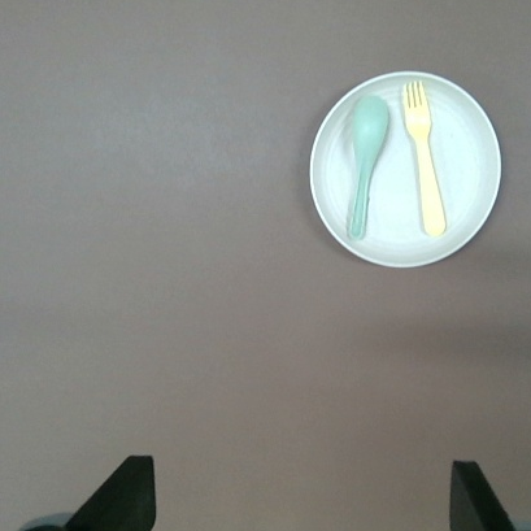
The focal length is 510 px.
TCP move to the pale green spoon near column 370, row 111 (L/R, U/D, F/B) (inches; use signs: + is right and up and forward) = [+1.8, +8.8, +14.7]
